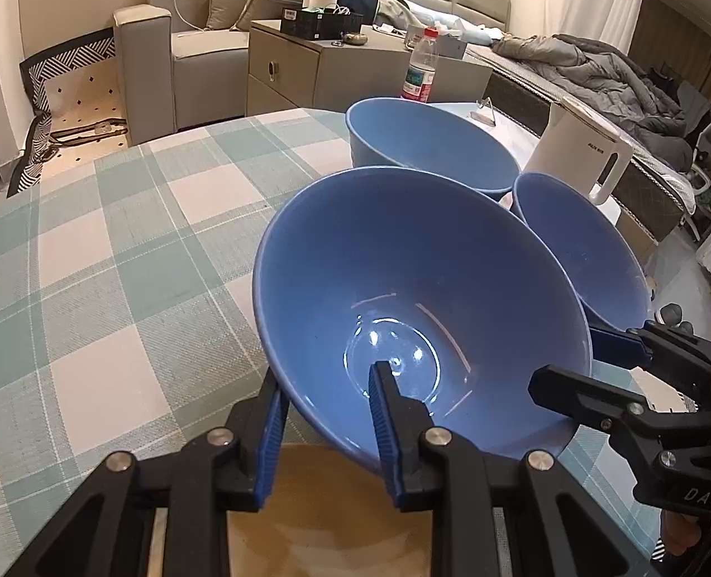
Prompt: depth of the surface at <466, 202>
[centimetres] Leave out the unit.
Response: 19.5

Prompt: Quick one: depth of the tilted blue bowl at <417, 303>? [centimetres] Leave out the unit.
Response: 21.4

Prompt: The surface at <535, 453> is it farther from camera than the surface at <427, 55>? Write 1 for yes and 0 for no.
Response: 0

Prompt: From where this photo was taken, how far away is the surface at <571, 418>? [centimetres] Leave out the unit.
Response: 12.3

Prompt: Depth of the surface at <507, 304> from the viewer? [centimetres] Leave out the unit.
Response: 19.4

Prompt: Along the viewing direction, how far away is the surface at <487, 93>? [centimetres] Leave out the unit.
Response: 136.8

